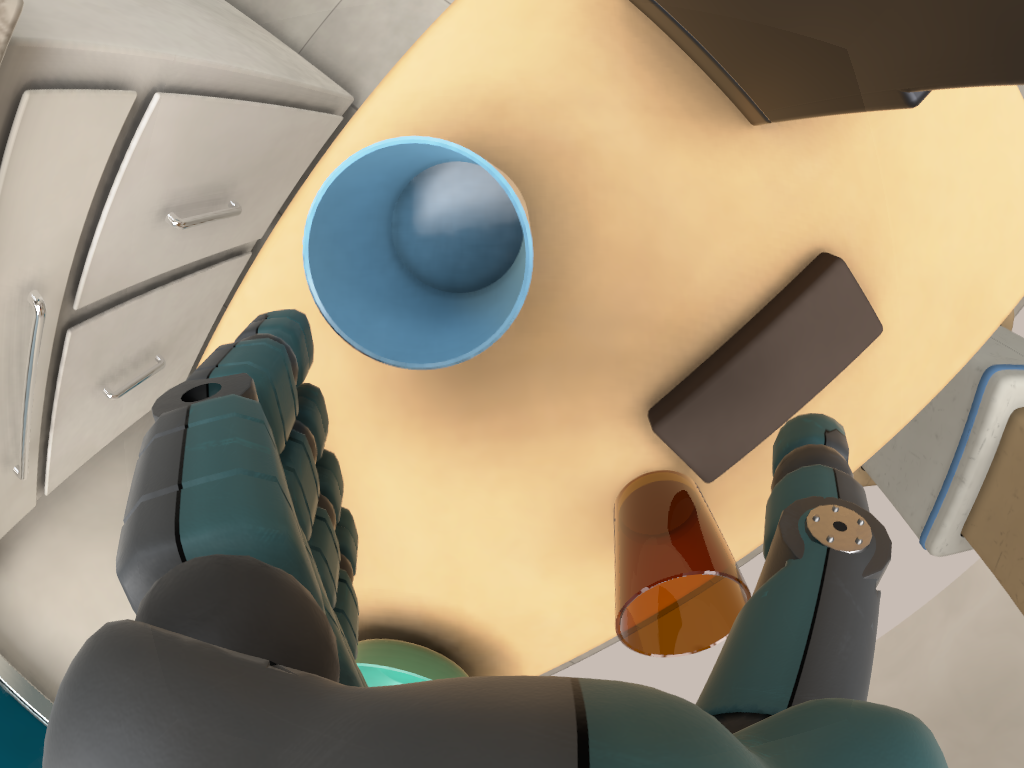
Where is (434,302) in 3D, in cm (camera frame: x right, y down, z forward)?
(-3.4, -3.6, 21.6)

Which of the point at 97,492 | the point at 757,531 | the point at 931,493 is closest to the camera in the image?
the point at 757,531

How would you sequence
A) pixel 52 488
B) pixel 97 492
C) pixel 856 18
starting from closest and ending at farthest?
1. pixel 856 18
2. pixel 52 488
3. pixel 97 492

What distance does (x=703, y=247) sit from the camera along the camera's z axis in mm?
220

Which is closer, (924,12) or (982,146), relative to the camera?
(924,12)

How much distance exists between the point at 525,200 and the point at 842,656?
210 mm

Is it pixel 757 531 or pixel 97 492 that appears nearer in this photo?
pixel 757 531

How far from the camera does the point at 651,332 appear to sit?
0.787 feet

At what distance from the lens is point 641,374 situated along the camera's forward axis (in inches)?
9.83

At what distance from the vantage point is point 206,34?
49.6 centimetres

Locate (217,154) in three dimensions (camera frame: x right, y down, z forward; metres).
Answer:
(-0.426, -0.332, 0.576)

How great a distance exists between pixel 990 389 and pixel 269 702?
63.0 cm

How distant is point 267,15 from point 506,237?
1118 mm

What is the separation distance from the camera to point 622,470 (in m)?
0.275

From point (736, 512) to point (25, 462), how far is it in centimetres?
88.5

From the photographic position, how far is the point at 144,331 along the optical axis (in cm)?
74.3

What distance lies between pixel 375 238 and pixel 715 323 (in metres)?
0.168

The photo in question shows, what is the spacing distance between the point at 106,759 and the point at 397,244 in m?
0.224

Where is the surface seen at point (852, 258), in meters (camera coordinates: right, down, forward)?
(0.179, -0.066, 0.212)

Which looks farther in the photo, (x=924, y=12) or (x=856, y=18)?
(x=856, y=18)

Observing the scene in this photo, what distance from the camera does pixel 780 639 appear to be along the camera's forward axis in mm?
75

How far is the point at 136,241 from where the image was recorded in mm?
538

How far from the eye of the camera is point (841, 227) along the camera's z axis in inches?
8.12
